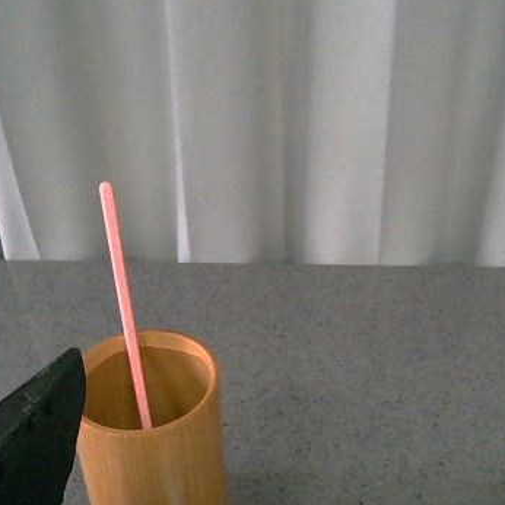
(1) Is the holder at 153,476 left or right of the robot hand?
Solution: Left.
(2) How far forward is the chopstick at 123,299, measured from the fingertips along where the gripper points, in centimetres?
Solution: Approx. 19.6 centimetres.
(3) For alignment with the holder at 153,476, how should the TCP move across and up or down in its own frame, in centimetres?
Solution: Left 6.4 centimetres, down 18.1 centimetres.
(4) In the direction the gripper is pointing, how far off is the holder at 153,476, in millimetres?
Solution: Approx. 115 millimetres.
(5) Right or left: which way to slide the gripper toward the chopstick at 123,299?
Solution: Left.
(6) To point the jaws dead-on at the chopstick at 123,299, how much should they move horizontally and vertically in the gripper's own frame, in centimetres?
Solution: Left 9.0 centimetres, down 13.1 centimetres.
